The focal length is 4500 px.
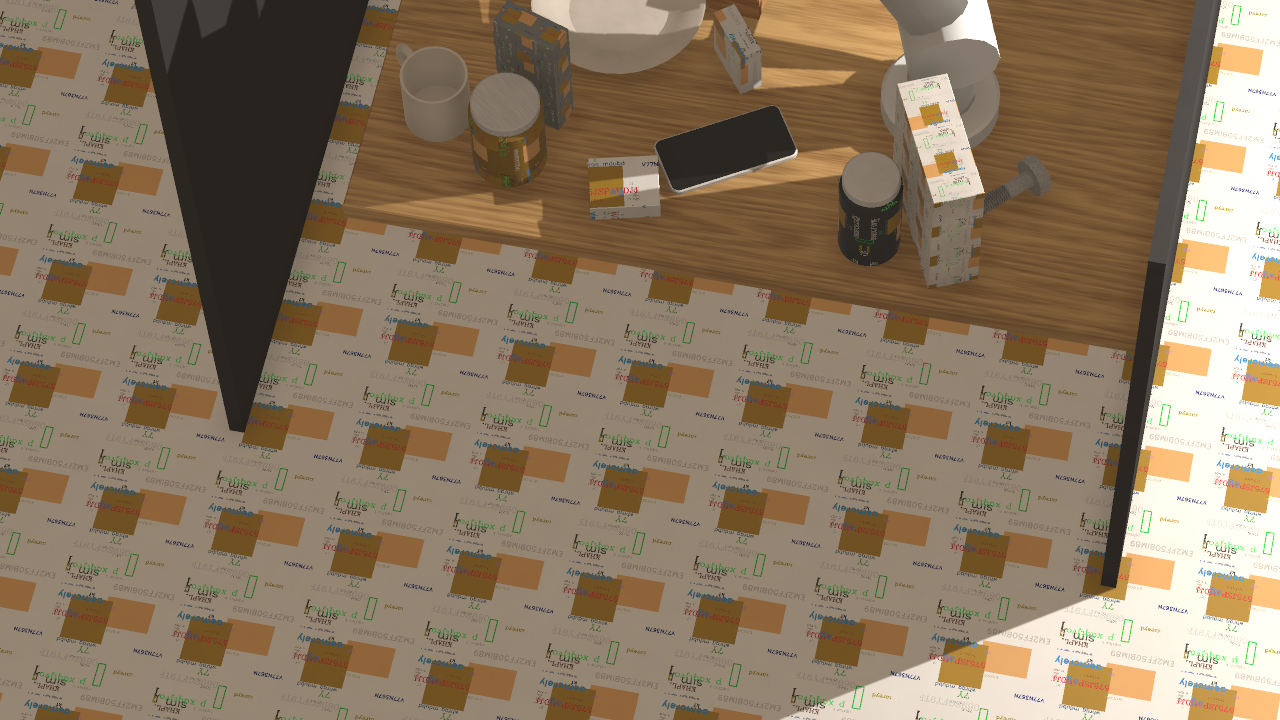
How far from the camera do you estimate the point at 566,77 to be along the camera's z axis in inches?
207.79

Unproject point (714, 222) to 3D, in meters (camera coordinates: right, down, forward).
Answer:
(0.087, -0.161, 5.275)

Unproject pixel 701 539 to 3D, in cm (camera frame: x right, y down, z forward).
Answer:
(7.9, 23.0, 576.7)

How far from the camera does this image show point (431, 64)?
17.491 ft

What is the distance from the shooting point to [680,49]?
536.6cm

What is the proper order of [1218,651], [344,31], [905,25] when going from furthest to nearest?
[344,31]
[1218,651]
[905,25]

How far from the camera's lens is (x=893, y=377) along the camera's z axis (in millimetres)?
5874

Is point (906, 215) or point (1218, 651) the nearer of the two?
point (906, 215)

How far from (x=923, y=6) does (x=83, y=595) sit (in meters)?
1.416

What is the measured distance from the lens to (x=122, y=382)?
19.354 ft

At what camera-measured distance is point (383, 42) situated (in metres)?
6.146

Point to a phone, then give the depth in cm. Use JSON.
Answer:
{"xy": [725, 149], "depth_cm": 531.4}

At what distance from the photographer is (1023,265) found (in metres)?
5.237

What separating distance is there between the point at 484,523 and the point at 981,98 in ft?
3.042

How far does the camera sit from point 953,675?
566.5cm

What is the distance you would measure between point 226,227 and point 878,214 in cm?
88.2

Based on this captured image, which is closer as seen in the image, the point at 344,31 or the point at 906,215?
the point at 906,215

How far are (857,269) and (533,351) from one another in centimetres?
77.9
